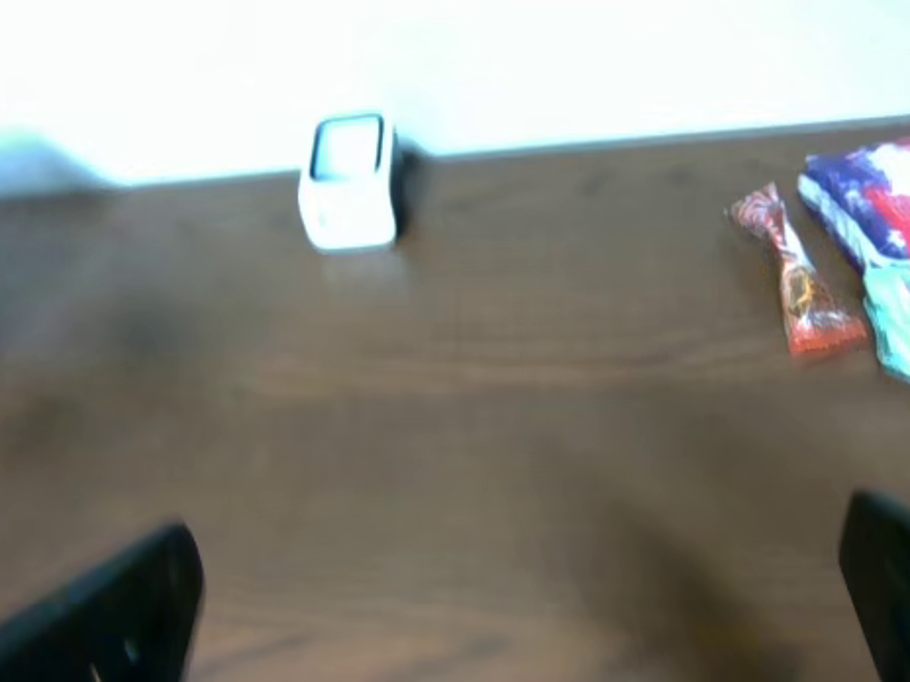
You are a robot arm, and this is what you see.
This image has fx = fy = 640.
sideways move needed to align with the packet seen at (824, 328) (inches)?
right 8.9
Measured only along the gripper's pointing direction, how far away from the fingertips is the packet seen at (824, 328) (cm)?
34.0
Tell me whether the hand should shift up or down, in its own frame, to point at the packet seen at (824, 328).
down
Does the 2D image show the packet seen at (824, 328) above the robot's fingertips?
yes
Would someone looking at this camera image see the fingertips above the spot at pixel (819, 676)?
yes
